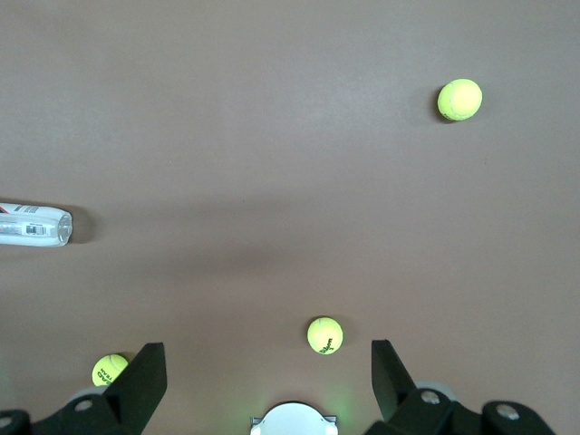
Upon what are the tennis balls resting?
A plain, flat brownish-grey surface
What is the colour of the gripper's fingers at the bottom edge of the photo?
Black
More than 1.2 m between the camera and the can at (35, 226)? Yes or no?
no
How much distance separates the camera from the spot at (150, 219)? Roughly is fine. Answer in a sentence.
It's 0.68 m away.
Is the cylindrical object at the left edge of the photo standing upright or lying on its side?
The cylindrical object is lying on its side.
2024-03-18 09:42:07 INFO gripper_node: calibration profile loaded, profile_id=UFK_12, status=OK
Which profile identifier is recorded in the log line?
The recorded profile identifier is UFK_12.
